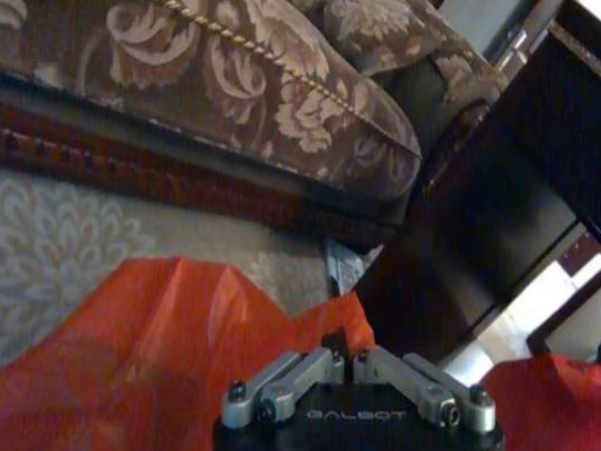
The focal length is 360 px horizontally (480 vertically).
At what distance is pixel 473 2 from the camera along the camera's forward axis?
2366 millimetres

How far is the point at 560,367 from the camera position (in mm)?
479

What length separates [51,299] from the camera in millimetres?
681

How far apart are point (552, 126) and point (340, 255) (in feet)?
2.959

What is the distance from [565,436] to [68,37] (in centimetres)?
80.9

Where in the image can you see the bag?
[133, 375]

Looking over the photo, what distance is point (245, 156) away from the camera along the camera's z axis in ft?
2.602

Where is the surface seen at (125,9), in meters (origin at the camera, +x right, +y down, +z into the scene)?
(-0.262, -0.244, 0.560)

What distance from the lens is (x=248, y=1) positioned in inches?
28.02

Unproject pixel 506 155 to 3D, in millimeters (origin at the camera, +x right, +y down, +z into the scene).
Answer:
(371, -94, 622)

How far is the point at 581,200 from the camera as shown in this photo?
0.540 m

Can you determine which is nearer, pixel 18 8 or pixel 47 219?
pixel 18 8

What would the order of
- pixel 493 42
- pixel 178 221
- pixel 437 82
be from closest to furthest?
pixel 178 221, pixel 437 82, pixel 493 42

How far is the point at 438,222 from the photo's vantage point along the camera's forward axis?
0.696 m

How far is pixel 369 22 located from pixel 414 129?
0.319 meters

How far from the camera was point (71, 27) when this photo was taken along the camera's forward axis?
1.762 feet

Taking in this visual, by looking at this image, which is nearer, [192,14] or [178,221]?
[192,14]

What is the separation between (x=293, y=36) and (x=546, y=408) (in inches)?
27.41
